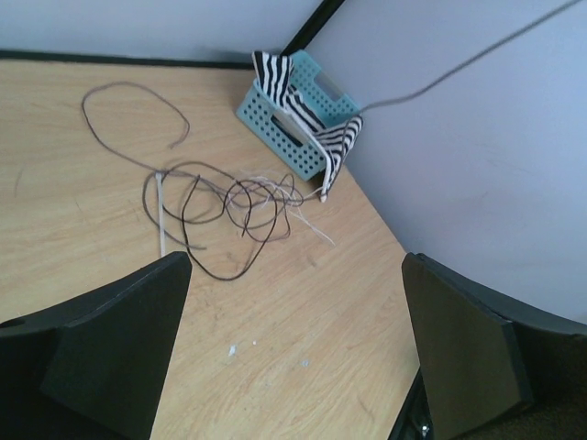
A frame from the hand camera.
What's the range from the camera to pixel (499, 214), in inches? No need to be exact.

about 30 inches

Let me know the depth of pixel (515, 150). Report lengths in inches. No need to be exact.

about 28 inches

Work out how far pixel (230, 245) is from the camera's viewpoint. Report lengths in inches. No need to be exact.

about 21 inches

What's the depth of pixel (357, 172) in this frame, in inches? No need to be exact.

about 36 inches

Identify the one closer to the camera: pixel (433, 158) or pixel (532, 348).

pixel (532, 348)

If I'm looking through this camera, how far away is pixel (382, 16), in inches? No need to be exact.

about 31 inches

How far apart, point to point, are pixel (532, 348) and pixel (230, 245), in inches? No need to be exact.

about 19 inches

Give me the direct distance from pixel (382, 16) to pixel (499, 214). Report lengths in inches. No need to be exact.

about 20 inches

